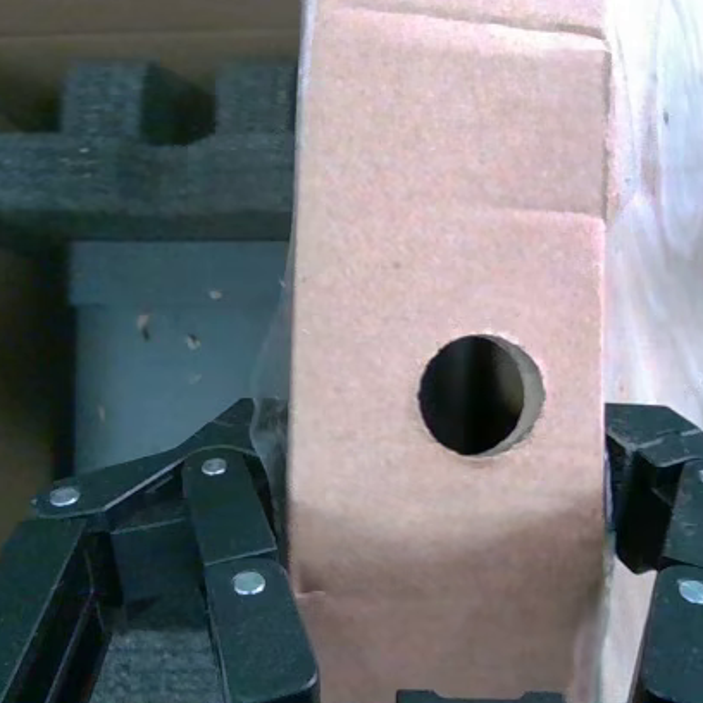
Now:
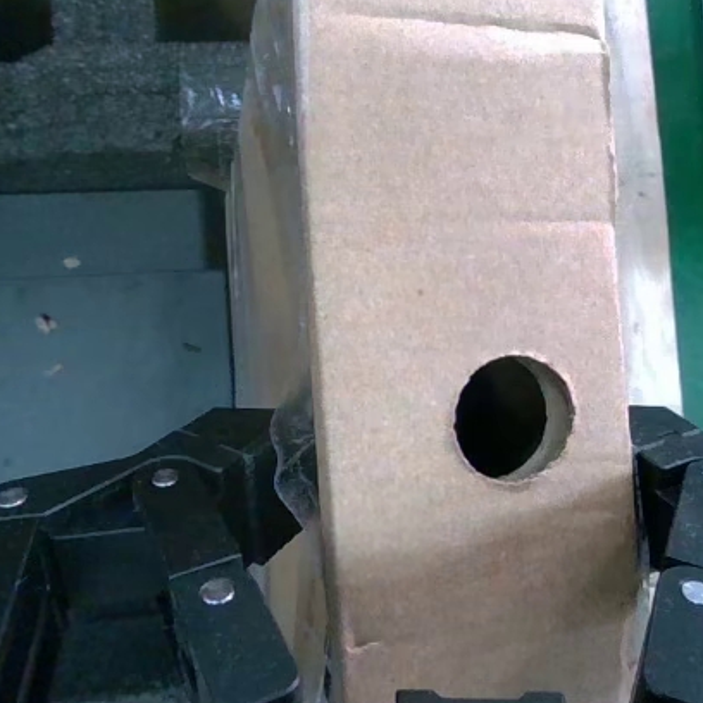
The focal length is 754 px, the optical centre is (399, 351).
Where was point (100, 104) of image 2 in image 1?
[246, 177]
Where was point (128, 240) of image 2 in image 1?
[260, 279]
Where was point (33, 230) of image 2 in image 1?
[190, 268]
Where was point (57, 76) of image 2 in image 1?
[216, 156]
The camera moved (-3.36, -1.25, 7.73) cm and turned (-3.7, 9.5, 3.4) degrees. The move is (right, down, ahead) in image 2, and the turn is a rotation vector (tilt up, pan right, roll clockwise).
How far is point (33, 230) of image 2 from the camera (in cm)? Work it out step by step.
In image 1: (190, 268)
Lens distortion: small
With the camera's turn undone = (190, 268) rotated by (3.7, -9.5, -3.4) degrees = (38, 229)
Shift in x = 38 - 33 = 5 px, too small to triangulate
Depth ≈ 37.6 cm
